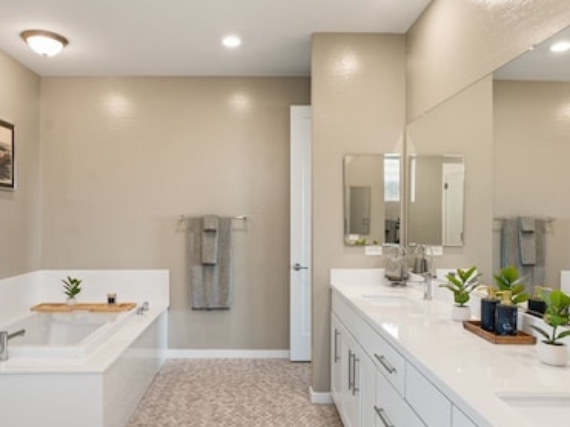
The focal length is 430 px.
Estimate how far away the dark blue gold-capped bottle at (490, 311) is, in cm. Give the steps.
Edge pixels: (491, 287), (486, 331)
Actual span ≈ 18.2 cm
Span in pixels = √((491 − 486)² + (331 − 287)²) = 44 px
Depth = focal length × actual span / span in pixels = 430 × 18.2 / 44 = 177.9 cm
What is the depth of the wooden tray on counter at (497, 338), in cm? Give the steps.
Edge pixels: (463, 327), (535, 343)
Actual span ≈ 28.1 cm
Span in pixels = √((535 − 463)² + (343 − 327)²) = 74 px
Depth = focal length × actual span / span in pixels = 430 × 28.1 / 74 = 163.3 cm
